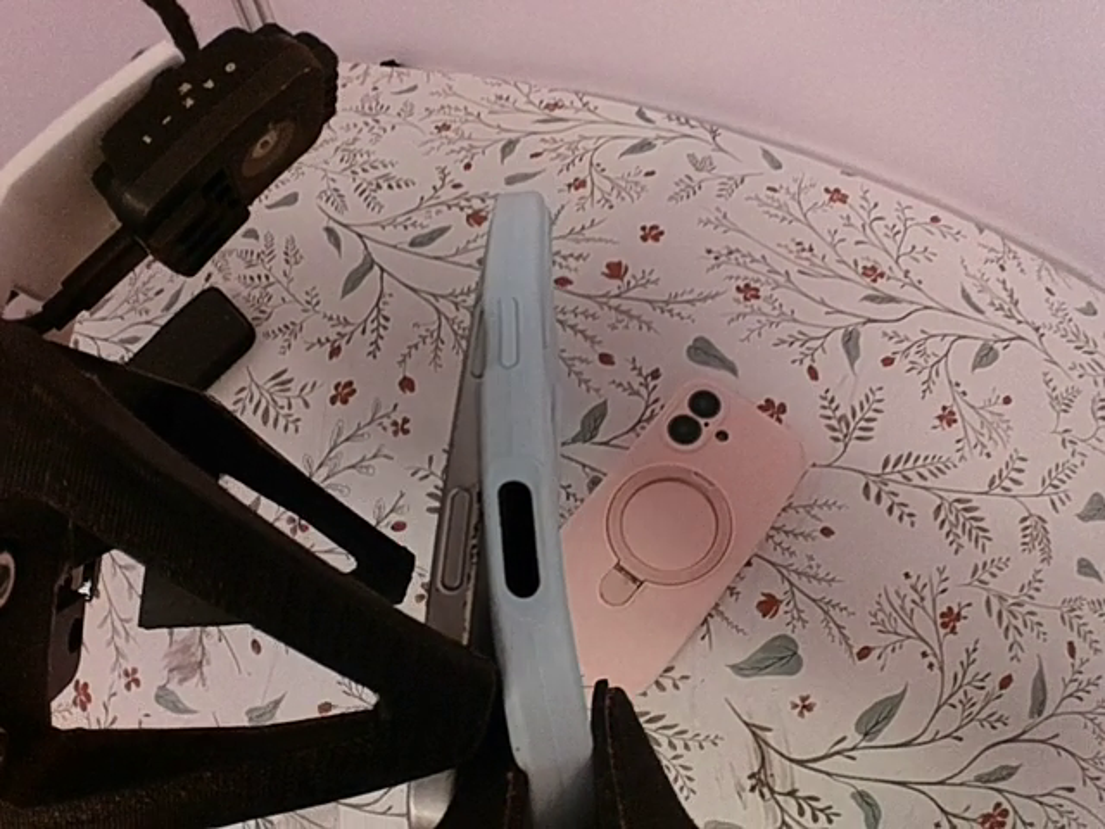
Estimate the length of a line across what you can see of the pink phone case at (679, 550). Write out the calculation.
Actual size ≈ 7.3 cm
Edge pixels: (598, 488), (725, 586)
Size in the image = √((725 - 598)² + (586 - 488)²) = 160 px
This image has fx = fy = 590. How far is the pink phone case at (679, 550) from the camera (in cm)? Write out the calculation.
Distance from the camera = focal length · actual size / size in the image = 590 · 7.3 / 160 = 26.9 cm
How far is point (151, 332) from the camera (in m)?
0.368
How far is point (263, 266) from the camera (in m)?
0.384
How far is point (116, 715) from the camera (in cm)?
23.4
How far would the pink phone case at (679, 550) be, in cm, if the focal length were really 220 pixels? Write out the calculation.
Distance from the camera = focal length · actual size / size in the image = 220 · 7.3 / 160 = 10.0 cm
